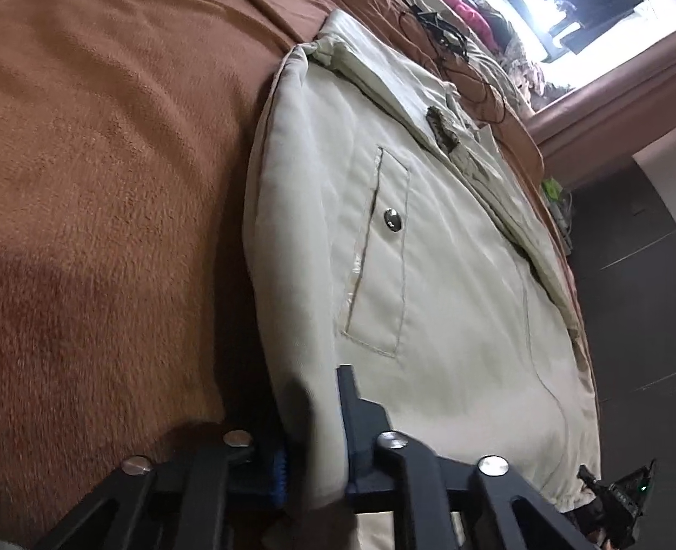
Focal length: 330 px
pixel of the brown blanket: x=55, y=195
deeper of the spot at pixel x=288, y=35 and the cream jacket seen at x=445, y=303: spot at pixel x=288, y=35
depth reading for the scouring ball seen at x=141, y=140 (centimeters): Scouring ball not found
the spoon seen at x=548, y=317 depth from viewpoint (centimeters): Spoon not visible
